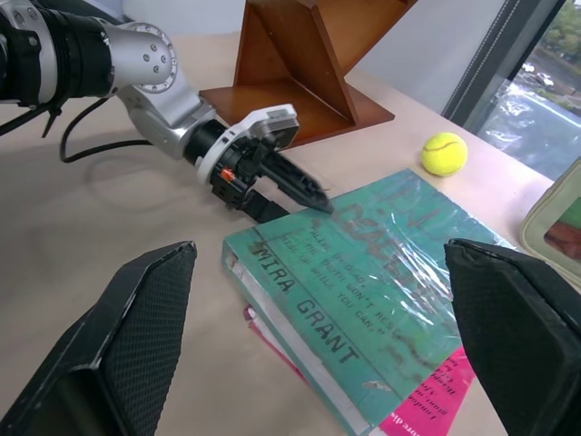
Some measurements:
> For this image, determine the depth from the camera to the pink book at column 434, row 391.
I'd estimate 0.264 m.
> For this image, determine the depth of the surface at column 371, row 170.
I'd estimate 0.521 m.
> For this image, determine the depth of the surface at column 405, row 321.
I'd estimate 0.278 m.
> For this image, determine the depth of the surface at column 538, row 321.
I'd estimate 0.063 m.
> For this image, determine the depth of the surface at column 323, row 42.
I'd estimate 0.428 m.
